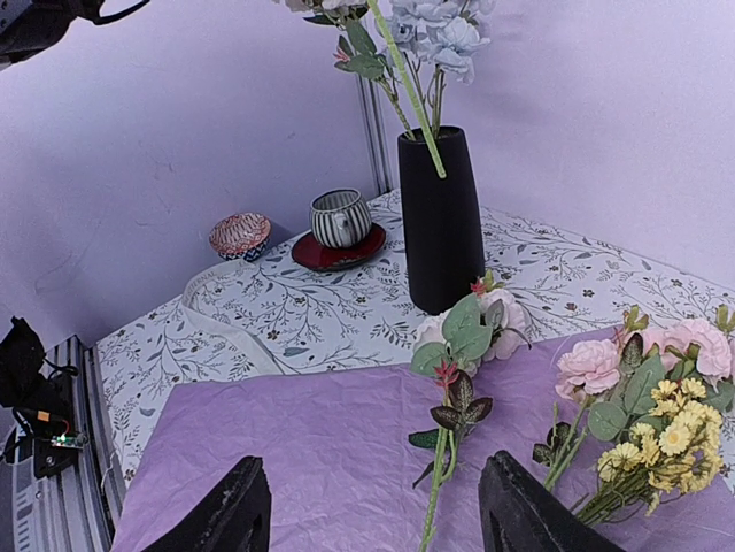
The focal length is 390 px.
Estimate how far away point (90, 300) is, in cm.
57.6
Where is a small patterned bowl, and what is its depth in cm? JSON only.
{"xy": [238, 236], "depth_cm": 68.4}
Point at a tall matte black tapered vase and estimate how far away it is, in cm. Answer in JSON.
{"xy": [442, 230], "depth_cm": 40.7}
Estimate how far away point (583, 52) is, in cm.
42.5
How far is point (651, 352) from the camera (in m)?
0.292
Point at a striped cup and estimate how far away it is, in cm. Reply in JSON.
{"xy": [340, 215], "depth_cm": 58.5}
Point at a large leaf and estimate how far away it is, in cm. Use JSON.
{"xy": [605, 420], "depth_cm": 26.1}
